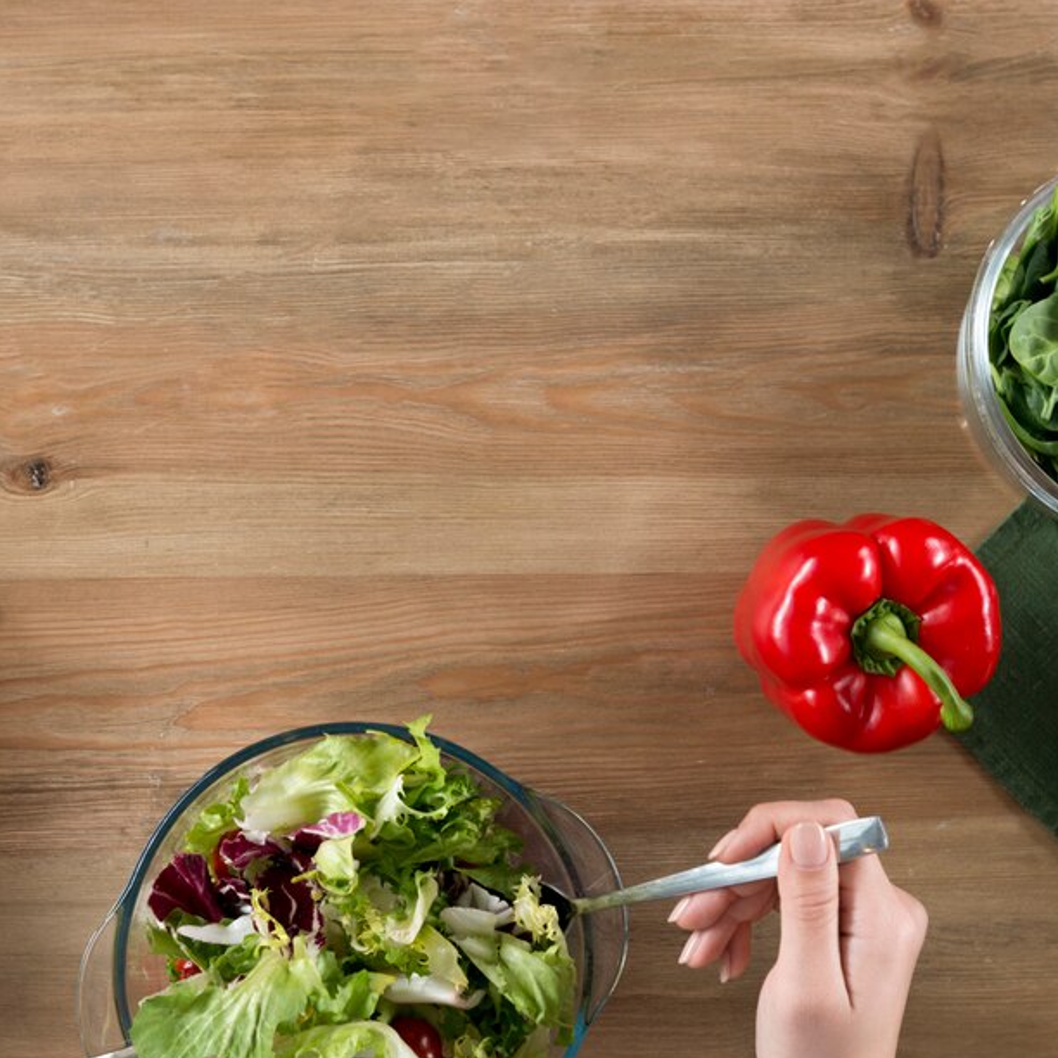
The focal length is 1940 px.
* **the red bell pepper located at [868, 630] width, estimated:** 3.4 inches.
